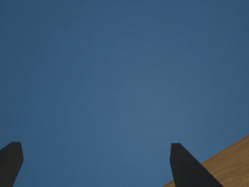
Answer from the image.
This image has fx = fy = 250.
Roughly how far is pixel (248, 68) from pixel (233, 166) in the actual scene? A string stretched from pixel (248, 68) to pixel (233, 166) would measure 35.7 cm.
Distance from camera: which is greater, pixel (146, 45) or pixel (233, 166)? Between pixel (233, 166) and pixel (146, 45), the one that lies farther from the camera is pixel (233, 166).
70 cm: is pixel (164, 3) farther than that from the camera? no
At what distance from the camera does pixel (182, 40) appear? The estimated depth of pixel (182, 40) from the camera is 38.3 cm.
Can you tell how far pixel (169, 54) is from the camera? The scene depth at pixel (169, 54) is 39.1 cm.
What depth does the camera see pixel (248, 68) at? From the lens, pixel (248, 68) is about 40.5 cm away.
